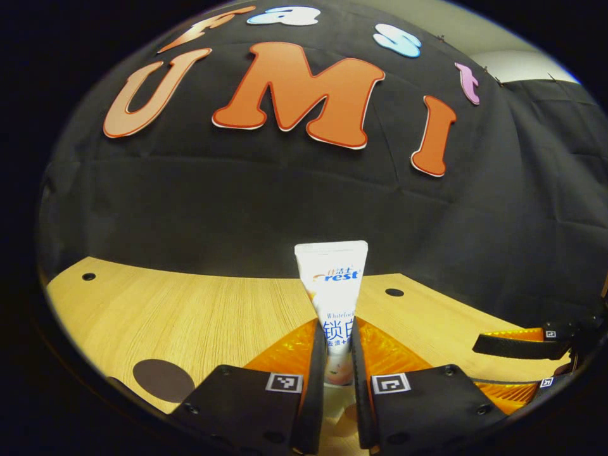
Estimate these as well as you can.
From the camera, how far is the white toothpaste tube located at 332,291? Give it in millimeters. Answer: The white toothpaste tube located at 332,291 sits about 107 mm away.
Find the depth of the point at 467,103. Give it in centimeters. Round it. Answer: About 47 cm from the camera.
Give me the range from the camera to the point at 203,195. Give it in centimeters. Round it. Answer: Its depth is about 42 cm.
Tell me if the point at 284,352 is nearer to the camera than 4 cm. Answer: No.
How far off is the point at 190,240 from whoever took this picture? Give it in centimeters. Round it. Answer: About 44 cm from the camera.
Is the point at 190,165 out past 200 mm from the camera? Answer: Yes.
